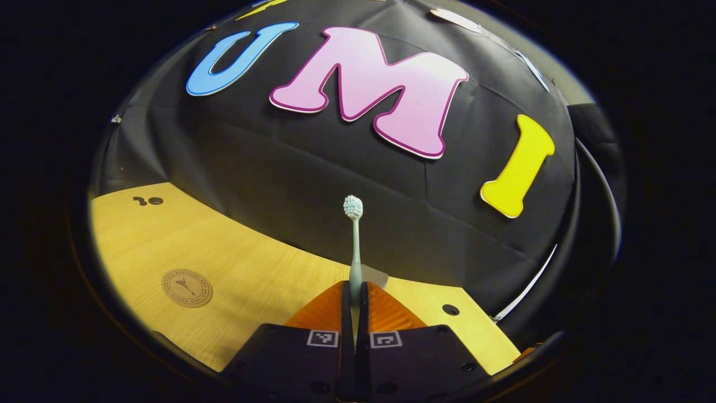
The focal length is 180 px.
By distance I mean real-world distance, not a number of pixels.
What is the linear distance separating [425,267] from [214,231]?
1.804ft

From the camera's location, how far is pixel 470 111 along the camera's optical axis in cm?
28.7

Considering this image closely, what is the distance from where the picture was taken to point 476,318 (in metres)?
0.317

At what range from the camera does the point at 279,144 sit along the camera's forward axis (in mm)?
313

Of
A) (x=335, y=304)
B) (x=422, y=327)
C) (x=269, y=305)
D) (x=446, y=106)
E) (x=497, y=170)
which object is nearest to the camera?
(x=422, y=327)

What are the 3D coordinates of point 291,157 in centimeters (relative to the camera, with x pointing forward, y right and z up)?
(32.4, -12.8, 10.9)

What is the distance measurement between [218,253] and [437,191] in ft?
1.581

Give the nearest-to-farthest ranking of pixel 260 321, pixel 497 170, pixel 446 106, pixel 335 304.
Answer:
pixel 335 304, pixel 260 321, pixel 446 106, pixel 497 170

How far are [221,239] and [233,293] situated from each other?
0.175 meters

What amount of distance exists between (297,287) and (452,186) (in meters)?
0.393

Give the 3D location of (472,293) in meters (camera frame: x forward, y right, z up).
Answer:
(0.456, 0.405, -0.347)

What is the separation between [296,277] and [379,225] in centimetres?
21.7

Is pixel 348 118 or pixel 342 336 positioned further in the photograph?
pixel 348 118

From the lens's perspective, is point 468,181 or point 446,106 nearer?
point 446,106

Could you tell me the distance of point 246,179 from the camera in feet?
1.148

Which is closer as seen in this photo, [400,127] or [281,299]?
[281,299]

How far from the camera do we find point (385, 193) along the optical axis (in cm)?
34.8

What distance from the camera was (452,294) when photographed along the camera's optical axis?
42.2 cm

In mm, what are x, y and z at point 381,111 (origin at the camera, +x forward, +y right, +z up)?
(289, 47, 198)

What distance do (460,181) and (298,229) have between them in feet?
1.262

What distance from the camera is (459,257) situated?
402mm

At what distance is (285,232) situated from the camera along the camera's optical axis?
1.344 feet

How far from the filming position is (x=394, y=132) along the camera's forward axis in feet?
0.993
